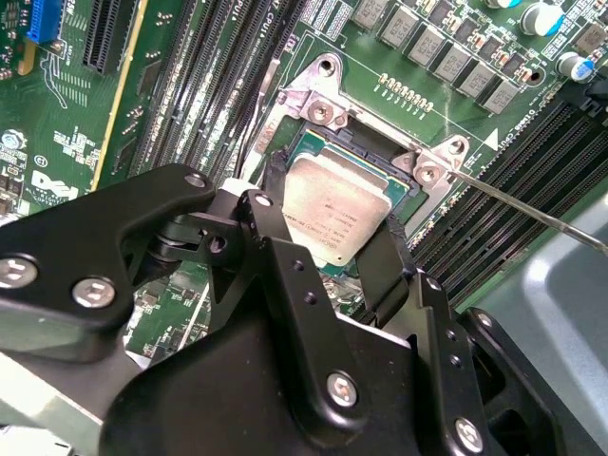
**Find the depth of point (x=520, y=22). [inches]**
4.5

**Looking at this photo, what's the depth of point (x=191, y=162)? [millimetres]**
146

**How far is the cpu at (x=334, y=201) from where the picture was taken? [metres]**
0.144

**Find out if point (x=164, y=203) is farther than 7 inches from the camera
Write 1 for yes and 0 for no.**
0

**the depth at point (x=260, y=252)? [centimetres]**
9.3

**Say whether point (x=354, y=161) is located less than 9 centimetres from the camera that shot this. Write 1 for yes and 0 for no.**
0

